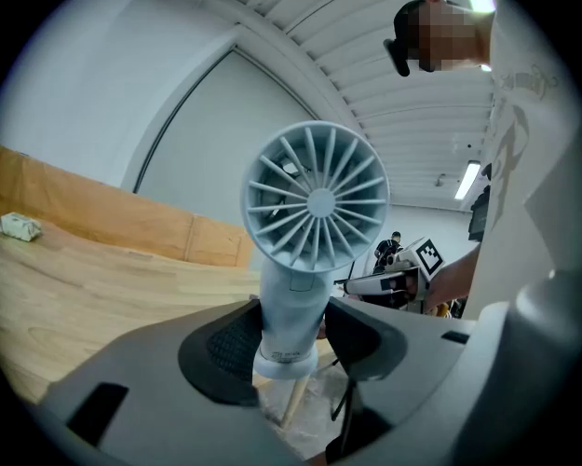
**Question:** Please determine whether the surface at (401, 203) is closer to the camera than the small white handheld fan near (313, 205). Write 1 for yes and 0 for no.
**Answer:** 0

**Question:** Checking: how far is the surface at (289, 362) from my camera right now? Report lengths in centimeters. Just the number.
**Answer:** 9.5

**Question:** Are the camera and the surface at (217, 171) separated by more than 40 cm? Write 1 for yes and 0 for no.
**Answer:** 1

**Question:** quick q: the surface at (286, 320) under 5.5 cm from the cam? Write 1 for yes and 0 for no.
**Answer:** 0

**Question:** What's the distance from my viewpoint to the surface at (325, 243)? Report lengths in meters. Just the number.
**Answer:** 0.066

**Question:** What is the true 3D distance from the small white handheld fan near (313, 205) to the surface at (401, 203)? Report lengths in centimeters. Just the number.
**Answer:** 447.9

